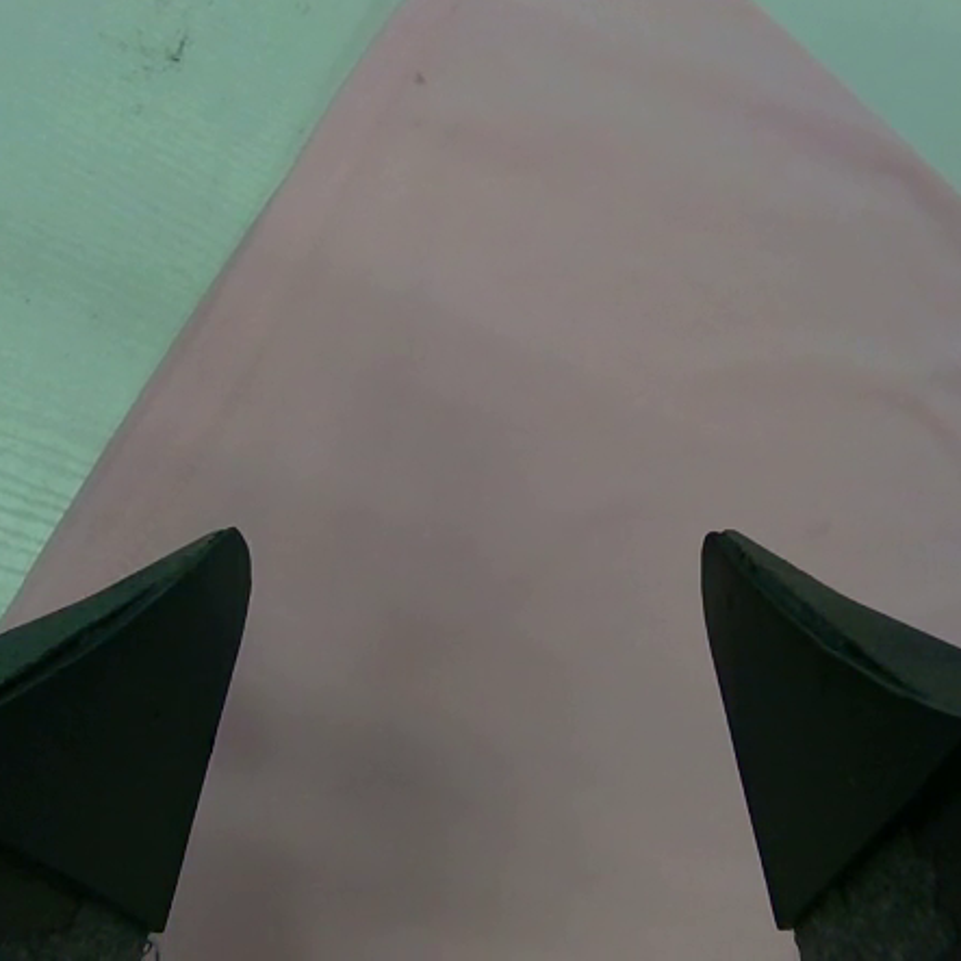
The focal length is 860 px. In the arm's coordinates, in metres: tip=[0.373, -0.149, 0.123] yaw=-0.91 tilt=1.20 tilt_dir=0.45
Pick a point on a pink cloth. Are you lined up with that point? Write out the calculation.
Pink cloth: pixel (599, 289)
Going straight down, the gripper lands at: (316, 595)
Gap right in the image ≈ 0.093 m
Gap up in the image ≈ 0.111 m
Image right, in the arm's axes = (cos(yaw), sin(yaw)) = (cos(-0.91), sin(-0.91)) = (0.614, -0.790)
Image up, in the arm's axes = (-sin(yaw), cos(yaw)) = (0.790, 0.614)
Move = gap right × image right + gap up × image up = 0.093 × (0.614, -0.790) + 0.111 × (0.790, 0.614) = (0.145, -0.005) m
Goal = tip + move = (0.373, -0.149) + (0.145, -0.005) = (0.518, -0.154) m
Distance to move = √(0.145² + (-0.005)²) = 0.145 m
Lined up (within 0.02 m)? 0.145 ≥ 0.02, so no
